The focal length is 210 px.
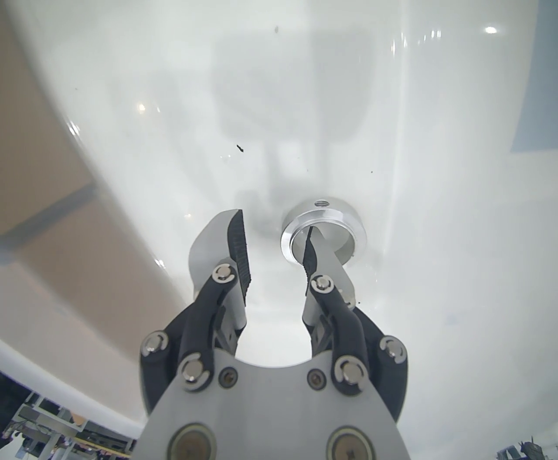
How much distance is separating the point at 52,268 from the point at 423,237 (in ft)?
0.69

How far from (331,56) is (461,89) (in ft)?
0.19

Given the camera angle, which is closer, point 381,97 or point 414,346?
point 381,97

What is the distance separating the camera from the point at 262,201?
12.6 cm

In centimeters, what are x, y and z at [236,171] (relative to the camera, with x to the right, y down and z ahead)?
(-2.0, -3.4, 11.6)

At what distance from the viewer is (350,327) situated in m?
0.07

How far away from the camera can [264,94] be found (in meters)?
0.09

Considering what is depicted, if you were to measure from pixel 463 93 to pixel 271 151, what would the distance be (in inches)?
3.51

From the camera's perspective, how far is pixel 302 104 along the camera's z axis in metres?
0.10

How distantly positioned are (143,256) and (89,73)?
0.12 metres

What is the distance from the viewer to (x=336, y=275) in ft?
0.32

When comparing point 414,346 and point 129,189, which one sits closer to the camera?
point 129,189

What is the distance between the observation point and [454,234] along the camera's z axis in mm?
123

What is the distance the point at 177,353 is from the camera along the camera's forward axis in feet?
0.23

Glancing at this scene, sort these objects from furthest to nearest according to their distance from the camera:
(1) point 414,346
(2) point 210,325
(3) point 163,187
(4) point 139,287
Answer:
(1) point 414,346 > (4) point 139,287 > (3) point 163,187 > (2) point 210,325

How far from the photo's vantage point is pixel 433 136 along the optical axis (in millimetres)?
95

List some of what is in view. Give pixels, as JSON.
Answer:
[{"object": "shiny metal ring", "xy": [324, 227]}]

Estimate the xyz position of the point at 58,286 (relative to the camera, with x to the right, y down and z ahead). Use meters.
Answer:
(-0.113, 0.029, 0.103)
